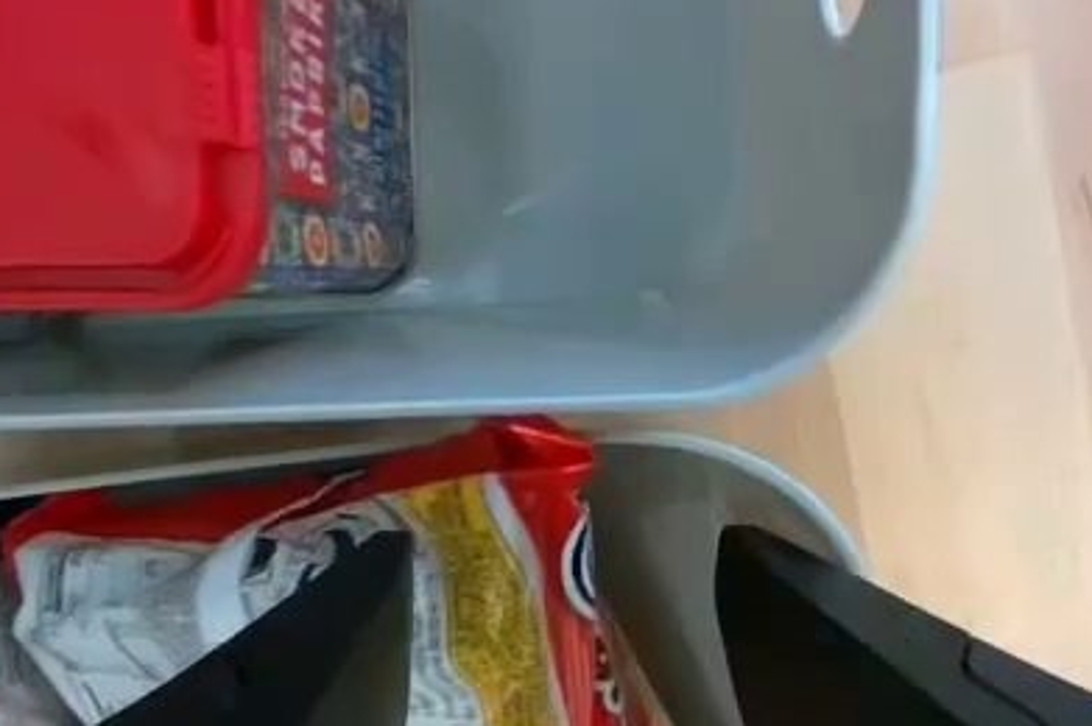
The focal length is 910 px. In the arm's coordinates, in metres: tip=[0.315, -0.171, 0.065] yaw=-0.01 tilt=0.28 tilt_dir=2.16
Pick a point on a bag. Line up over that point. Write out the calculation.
Bag: at (481, 612)
Going straight down, the gripper lands at: (582, 576)
Gap right in the image ≈ -0.012 m
Gap up in the image ≈ -0.004 m
Image right, in the arm's axes = (cos(yaw), sin(yaw)) = (cos(-0.01), sin(-0.01)) = (1.000, -0.010)
Image up, in the arm's axes = (-sin(yaw), cos(yaw)) = (0.010, 1.000)
Move = gap right × image right + gap up × image up = -0.012 × (1.000, -0.010) + (-0.004) × (0.010, 1.000) = (-0.012, -0.004) m
New position = tip + move = (0.315, -0.171) + (-0.012, -0.004) = (0.303, -0.175) m
Length of the move = √((-0.012)² + (-0.004)²) = 0.013 m
Already lined up (within 0.02 m)? 0.013 < 0.02, so yes
